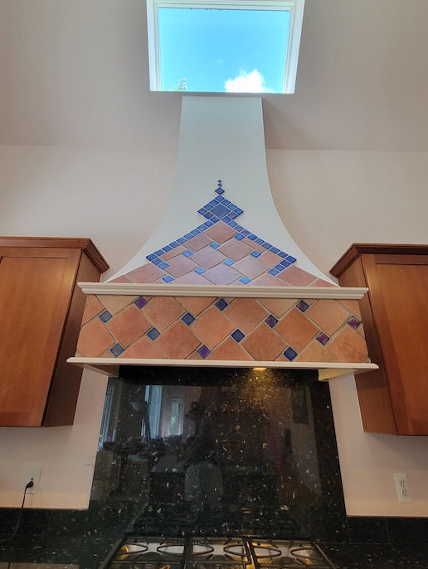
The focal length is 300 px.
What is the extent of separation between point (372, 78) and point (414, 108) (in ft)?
1.20

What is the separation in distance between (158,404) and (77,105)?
1919mm

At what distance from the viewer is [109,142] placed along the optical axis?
219 cm

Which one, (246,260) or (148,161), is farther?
(148,161)

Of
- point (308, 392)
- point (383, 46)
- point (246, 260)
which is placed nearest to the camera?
point (246, 260)

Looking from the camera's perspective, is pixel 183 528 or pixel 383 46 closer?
pixel 183 528

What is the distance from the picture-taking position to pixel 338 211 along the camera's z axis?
2.01 meters

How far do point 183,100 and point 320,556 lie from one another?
8.03ft

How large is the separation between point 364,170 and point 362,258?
100cm

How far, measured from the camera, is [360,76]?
73.9 inches

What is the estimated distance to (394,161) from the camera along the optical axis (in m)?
2.19

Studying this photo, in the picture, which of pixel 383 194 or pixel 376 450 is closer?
pixel 376 450

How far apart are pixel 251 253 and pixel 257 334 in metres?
0.39

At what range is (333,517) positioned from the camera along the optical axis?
1313mm

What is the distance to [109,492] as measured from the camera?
134 cm

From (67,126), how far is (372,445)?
8.66ft

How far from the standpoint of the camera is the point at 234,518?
4.26ft

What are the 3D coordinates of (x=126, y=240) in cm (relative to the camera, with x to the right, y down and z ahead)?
(-54, -27, 190)

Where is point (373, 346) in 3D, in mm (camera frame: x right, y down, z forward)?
(715, 281, 1356)

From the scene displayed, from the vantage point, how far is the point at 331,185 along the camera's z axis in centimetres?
209

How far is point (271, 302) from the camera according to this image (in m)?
1.08

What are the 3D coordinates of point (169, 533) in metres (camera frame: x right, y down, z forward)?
(-0.19, 1.08, 1.27)

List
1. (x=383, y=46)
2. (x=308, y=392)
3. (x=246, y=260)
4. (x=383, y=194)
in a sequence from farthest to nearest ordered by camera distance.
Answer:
(x=383, y=194), (x=383, y=46), (x=308, y=392), (x=246, y=260)
